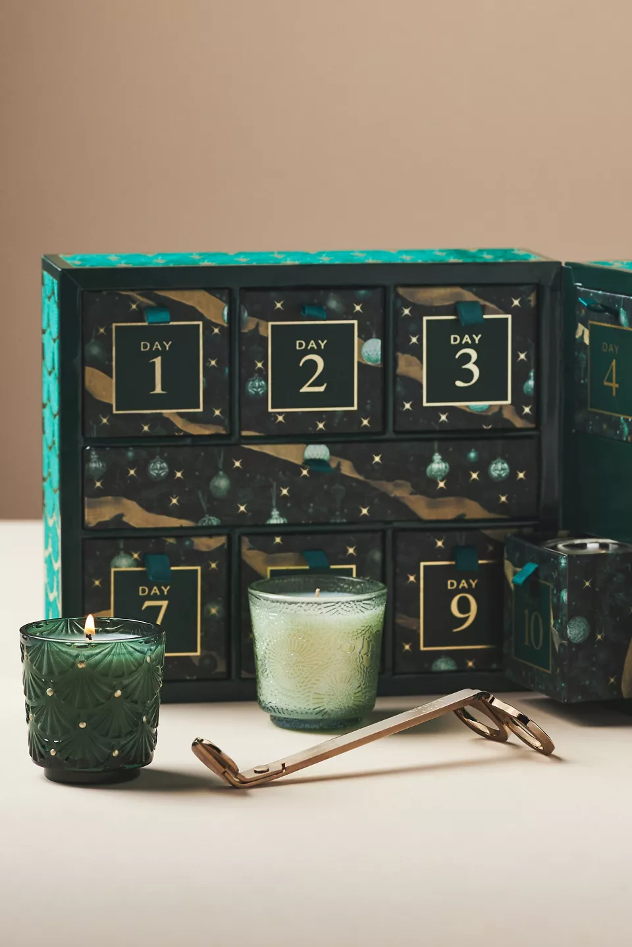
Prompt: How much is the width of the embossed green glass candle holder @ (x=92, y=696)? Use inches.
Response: 3.0 inches.

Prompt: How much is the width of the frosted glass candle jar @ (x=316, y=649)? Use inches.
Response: 2.5 inches.

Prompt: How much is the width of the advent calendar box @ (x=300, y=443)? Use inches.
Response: 10.8 inches.

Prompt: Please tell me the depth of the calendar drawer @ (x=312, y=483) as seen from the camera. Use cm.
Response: 124.4 centimeters.

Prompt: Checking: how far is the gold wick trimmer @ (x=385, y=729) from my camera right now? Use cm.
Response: 109.3 centimeters.

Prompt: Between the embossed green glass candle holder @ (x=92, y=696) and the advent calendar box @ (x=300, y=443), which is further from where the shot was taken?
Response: The advent calendar box.

